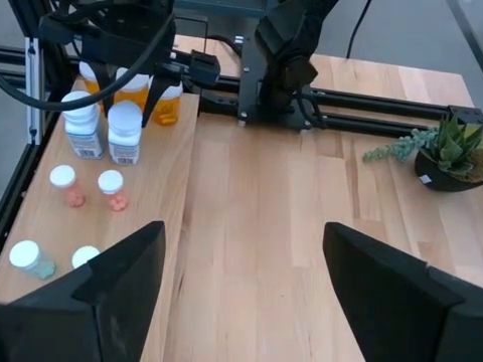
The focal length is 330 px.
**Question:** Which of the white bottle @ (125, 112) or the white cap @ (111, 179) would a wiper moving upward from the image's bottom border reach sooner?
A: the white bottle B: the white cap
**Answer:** B: the white cap

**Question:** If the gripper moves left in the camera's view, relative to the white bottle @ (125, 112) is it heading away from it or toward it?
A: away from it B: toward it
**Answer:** B: toward it

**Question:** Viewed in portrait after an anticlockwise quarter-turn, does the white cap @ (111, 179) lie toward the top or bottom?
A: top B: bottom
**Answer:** B: bottom

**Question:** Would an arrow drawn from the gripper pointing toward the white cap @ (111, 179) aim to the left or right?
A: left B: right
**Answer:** A: left

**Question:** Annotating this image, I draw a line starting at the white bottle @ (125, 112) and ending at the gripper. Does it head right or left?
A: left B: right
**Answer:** B: right

